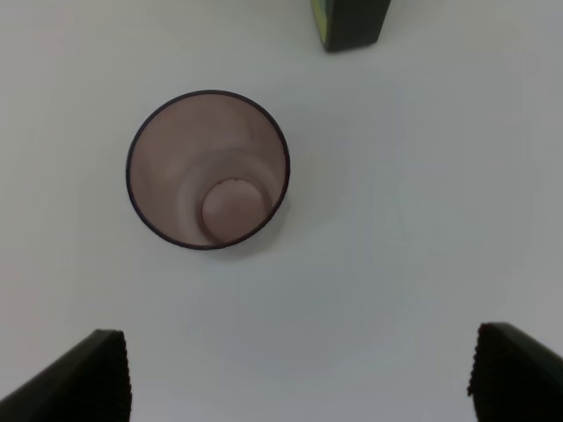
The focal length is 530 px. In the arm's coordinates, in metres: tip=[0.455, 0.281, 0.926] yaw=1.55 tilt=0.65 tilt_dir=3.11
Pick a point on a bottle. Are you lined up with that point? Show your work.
Bottle: pixel (348, 24)
Going straight down, the gripper lands at: (288, 344)
Gap right in the image ~ 0.034 m
Gap up in the image ~ 0.173 m
Image right, in the arm's axes = (cos(yaw), sin(yaw)) = (cos(1.55), sin(1.55)) = (0.021, 1.000)
Image up, in the arm's axes = (-sin(yaw), cos(yaw)) = (-1.000, 0.021)
Move = gap right * image right + gap up * image up = 0.034 * (0.021, 1.000) + 0.173 * (-1.000, 0.021) = (-0.172, 0.038) m
Target = tip + move = (0.455, 0.281) + (-0.172, 0.038) = (0.283, 0.319) m
Length of the move = sqrt((-0.172)**2 + 0.038**2) = 0.176 m
Lined up (within 0.02 m)? 0.176 >= 0.02, so no
